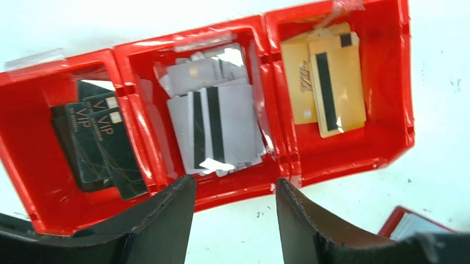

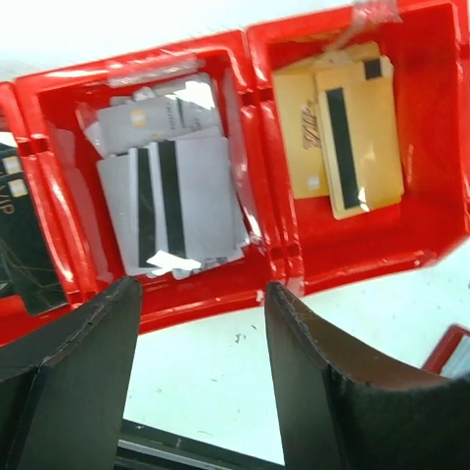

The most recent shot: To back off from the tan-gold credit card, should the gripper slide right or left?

Left.

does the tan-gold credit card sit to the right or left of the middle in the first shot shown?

Right.

